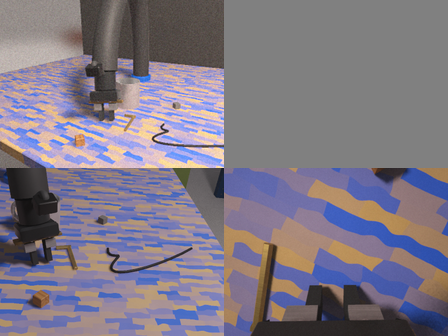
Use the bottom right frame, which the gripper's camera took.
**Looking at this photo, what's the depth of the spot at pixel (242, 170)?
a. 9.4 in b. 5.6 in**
b

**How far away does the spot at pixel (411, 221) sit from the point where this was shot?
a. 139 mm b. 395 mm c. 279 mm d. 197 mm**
a

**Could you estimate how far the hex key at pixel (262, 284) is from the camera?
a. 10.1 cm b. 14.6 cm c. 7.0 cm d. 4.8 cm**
b

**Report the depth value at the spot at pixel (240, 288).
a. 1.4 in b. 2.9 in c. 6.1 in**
c

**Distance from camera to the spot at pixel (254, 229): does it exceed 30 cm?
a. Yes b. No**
b

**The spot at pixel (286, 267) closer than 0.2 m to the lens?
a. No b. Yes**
b

